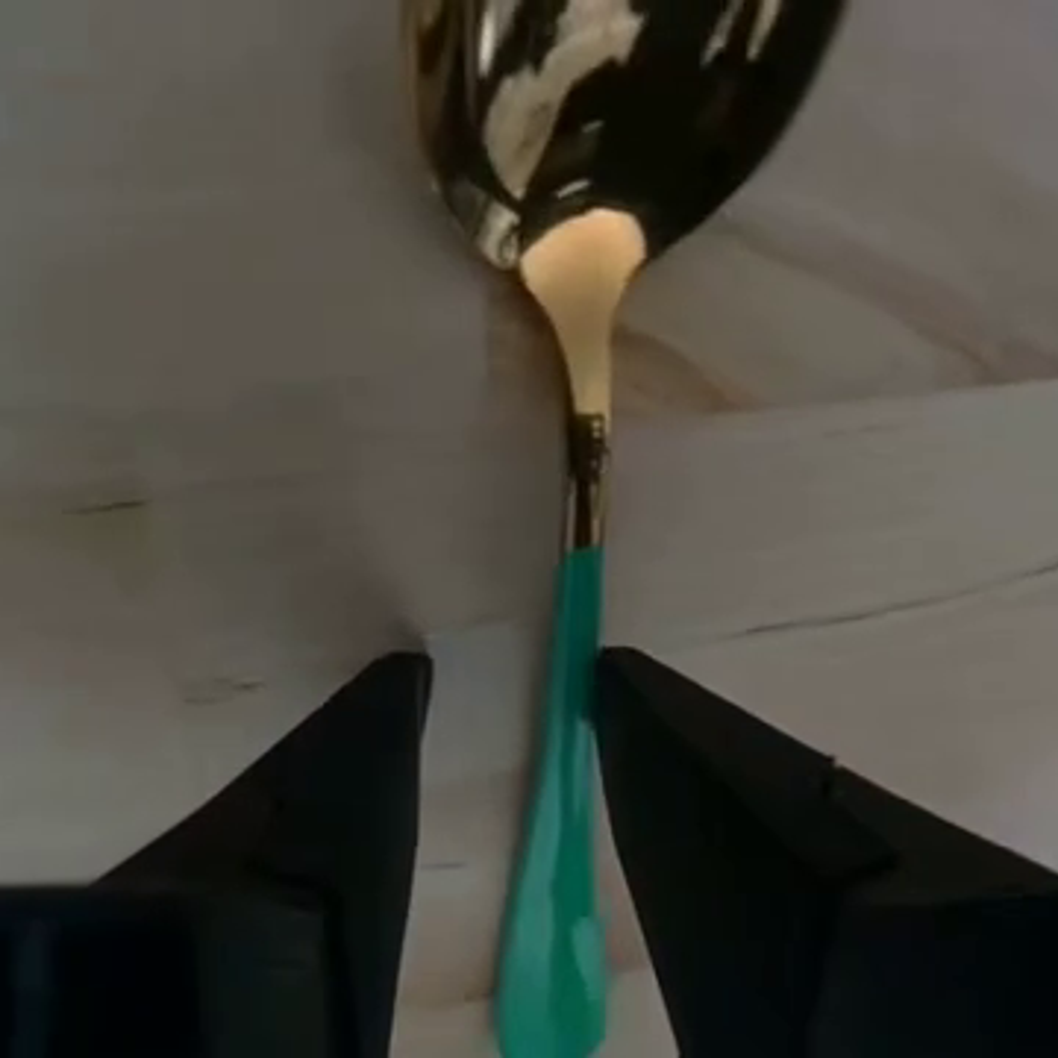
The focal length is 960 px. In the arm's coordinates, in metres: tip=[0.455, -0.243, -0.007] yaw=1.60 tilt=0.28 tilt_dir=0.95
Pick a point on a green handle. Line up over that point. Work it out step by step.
Green handle: pixel (556, 809)
Where the gripper would land: (512, 704)
Gap right in the image ≈ 0.001 m
Gap up in the image ≈ -0.005 m
Image right, in the arm's axes = (cos(yaw), sin(yaw)) = (cos(1.60), sin(1.60)) = (-0.029, 1.000)
Image up, in the arm's axes = (-sin(yaw), cos(yaw)) = (-1.000, -0.029)
Move = gap right × image right + gap up × image up = 0.001 × (-0.029, 1.000) + (-0.005) × (-1.000, -0.029) = (0.005, 0.001) m
New position = tip + move = (0.455, -0.243) + (0.005, 0.001) = (0.460, -0.242) m
Length of the move = √(0.005² + 0.001²) = 0.005 m
Lined up before moving (within 0.02 m)? 0.005 < 0.02, so yes
